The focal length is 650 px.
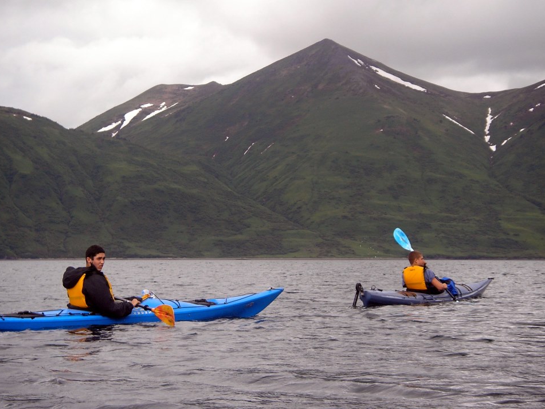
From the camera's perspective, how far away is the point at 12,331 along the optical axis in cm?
2060

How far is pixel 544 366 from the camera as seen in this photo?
14780 millimetres

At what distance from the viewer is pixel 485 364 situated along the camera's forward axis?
15.2 metres

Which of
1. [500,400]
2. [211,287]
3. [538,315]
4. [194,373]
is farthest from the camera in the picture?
[211,287]

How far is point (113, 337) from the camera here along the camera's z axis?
19.8 metres

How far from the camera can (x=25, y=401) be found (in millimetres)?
11385

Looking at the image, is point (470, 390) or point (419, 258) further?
point (419, 258)

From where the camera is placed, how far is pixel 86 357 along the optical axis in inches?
642

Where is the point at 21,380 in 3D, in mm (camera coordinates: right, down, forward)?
(-5158, 3604, 13428)

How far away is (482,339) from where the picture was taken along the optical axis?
771 inches

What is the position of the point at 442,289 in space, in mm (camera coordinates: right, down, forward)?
(7612, 3821, 29318)

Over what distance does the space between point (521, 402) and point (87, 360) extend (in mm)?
9918

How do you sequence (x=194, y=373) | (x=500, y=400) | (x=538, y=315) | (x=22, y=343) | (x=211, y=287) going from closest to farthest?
(x=500, y=400) → (x=194, y=373) → (x=22, y=343) → (x=538, y=315) → (x=211, y=287)

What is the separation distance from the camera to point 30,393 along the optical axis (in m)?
12.1

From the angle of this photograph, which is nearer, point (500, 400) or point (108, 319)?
point (500, 400)

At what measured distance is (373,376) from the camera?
1377 cm

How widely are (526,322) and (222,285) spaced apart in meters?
31.2

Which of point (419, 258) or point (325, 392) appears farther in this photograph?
point (419, 258)

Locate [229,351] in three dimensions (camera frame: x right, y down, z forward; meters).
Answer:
(-1.15, 3.93, 17.48)

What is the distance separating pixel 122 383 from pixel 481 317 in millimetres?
16947

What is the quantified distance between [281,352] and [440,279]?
52.5 feet

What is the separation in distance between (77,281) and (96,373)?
6.42 meters

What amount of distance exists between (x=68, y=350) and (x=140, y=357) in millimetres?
2281
